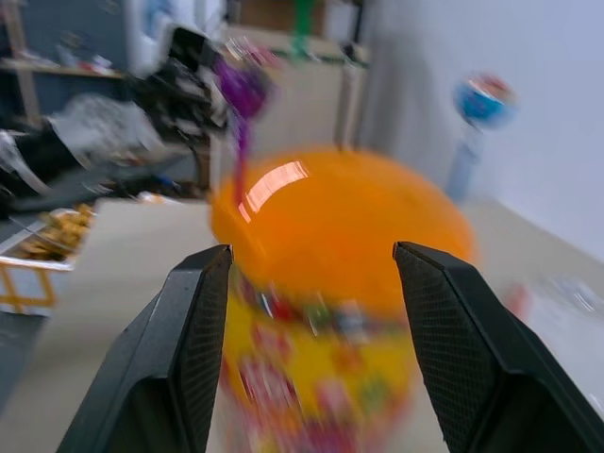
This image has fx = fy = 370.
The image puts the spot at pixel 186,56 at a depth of 354 mm.
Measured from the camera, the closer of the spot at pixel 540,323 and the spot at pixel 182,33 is the spot at pixel 182,33.
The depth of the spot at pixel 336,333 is 171 mm.
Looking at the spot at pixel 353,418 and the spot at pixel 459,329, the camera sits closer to the spot at pixel 459,329.
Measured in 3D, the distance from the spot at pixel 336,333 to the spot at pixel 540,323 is 380 mm.
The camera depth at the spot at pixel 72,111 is 377 mm.
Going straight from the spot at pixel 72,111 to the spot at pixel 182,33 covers 141 mm.
